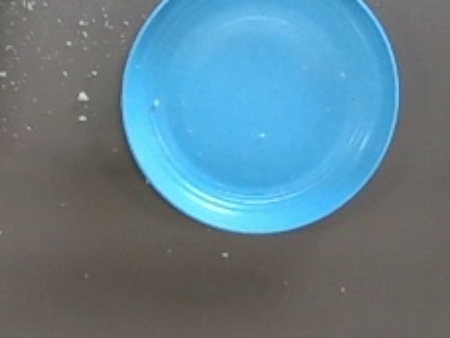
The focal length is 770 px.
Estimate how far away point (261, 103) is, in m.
0.565
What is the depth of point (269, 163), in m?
0.574
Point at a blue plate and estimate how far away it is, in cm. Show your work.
Pixel: (261, 78)
Edge pixels: (123, 96), (397, 96)
Span in the image = 397 - 123 = 274 px
Physical span ≈ 19.6 cm
Distance from the camera = focal length × physical span / span in the image = 770 × 19.6 / 274 = 55.1 cm
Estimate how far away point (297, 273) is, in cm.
59.9
